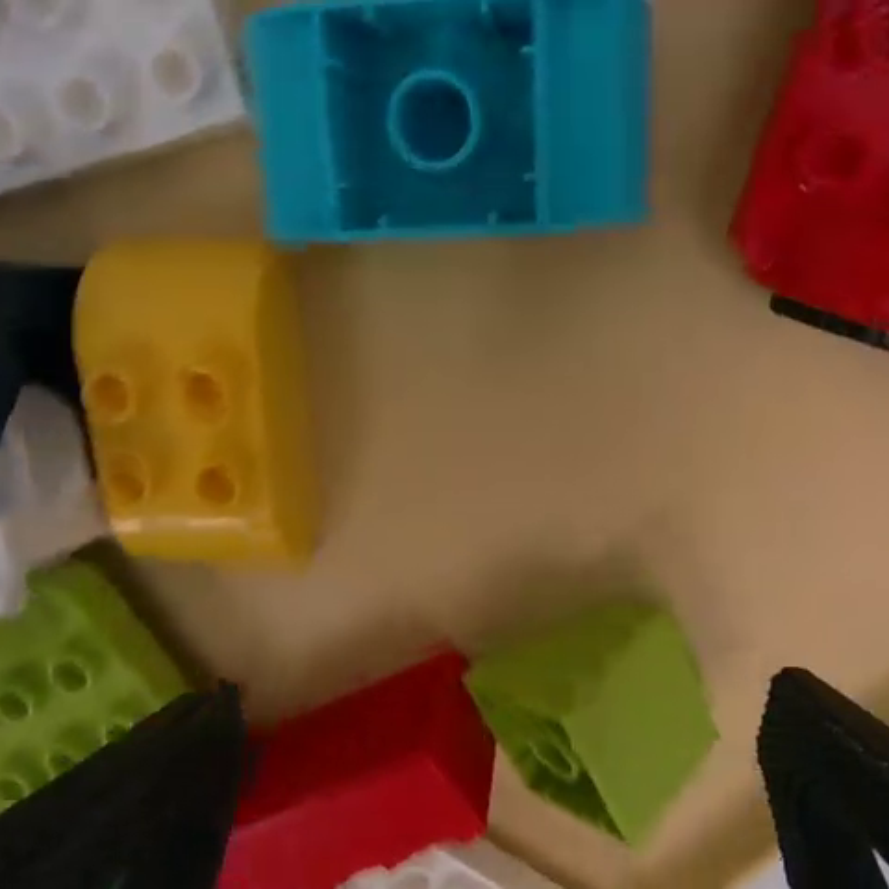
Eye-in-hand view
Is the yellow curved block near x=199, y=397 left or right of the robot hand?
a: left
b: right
a

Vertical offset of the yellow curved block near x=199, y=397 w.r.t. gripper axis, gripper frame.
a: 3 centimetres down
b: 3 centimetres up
b

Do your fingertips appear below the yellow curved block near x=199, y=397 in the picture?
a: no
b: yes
b

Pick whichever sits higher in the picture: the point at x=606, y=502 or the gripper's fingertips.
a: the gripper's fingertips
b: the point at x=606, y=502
b

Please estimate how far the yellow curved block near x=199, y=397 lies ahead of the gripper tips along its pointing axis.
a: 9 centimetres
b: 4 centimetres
b

